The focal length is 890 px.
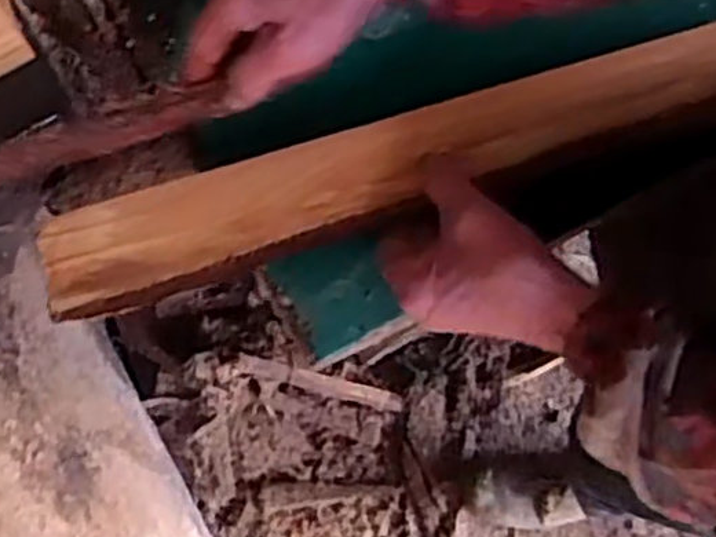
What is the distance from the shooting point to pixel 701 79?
22.05 inches

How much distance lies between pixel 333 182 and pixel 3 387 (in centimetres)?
29.2

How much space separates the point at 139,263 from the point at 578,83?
0.953 feet

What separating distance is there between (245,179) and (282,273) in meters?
0.063

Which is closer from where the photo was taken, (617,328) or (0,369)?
(617,328)

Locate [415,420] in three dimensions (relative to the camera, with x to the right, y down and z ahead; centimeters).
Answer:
(8.0, 21.7, 132.4)

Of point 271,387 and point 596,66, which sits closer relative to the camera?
point 596,66

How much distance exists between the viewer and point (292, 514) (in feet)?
4.215

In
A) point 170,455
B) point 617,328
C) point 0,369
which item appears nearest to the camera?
point 617,328

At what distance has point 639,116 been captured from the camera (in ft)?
1.826

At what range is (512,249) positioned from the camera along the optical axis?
1.597 ft

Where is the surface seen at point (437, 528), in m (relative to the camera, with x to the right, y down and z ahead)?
(0.107, 0.360, 1.297)

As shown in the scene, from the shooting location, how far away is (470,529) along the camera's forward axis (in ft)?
4.277

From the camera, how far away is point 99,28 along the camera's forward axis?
57.6 centimetres

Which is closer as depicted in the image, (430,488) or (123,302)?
(123,302)

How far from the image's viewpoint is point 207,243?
20.95 inches

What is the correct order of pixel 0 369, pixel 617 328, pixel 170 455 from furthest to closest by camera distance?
1. pixel 170 455
2. pixel 0 369
3. pixel 617 328

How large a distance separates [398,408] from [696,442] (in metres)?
0.907

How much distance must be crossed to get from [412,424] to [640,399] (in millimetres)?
899

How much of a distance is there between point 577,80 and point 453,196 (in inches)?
4.71

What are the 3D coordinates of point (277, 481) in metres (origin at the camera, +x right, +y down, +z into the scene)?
(-0.117, 0.303, 1.298)

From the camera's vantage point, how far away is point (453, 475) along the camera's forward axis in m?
1.313

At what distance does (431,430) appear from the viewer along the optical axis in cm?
132.3
